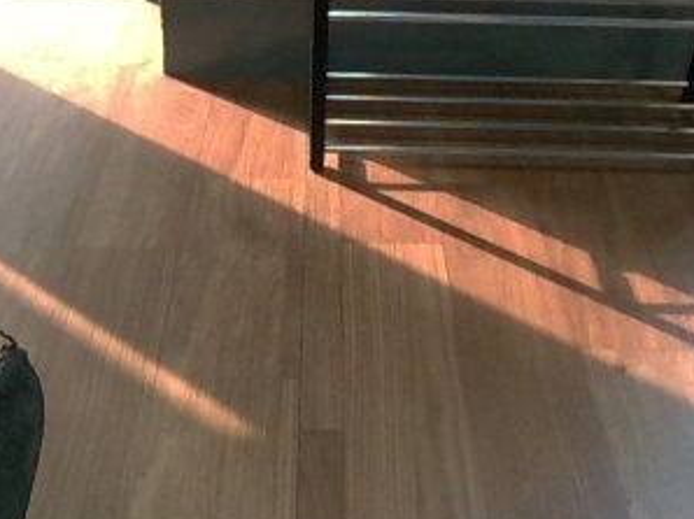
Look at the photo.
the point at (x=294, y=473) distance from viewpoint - 711mm
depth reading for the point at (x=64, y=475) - 705mm
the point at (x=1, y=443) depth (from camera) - 88mm
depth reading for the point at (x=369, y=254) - 909mm
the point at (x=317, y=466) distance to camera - 717mm
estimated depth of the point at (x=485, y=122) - 1153mm
